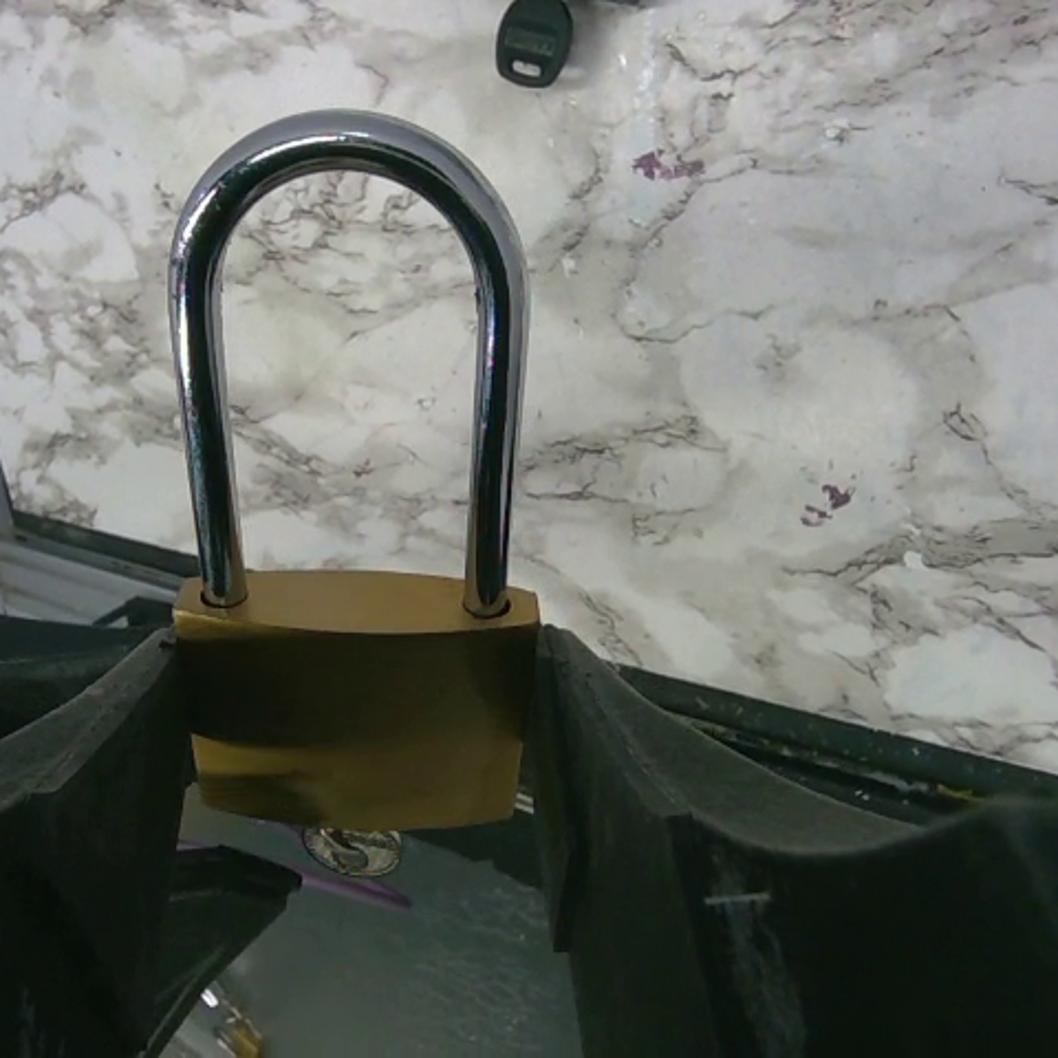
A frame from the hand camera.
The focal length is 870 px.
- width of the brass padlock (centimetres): 4.5
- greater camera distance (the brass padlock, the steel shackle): brass padlock
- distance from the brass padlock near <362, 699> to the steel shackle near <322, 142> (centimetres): 8.0
